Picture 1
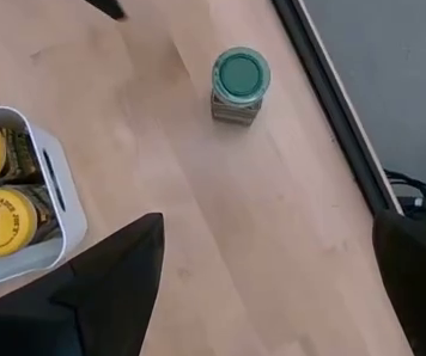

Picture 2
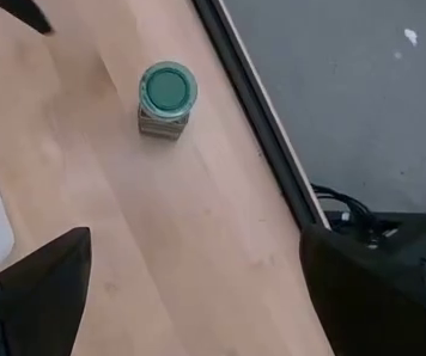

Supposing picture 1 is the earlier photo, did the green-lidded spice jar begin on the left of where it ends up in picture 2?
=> No.
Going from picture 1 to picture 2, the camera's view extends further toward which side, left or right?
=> Right.
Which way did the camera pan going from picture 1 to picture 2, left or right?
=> Right.
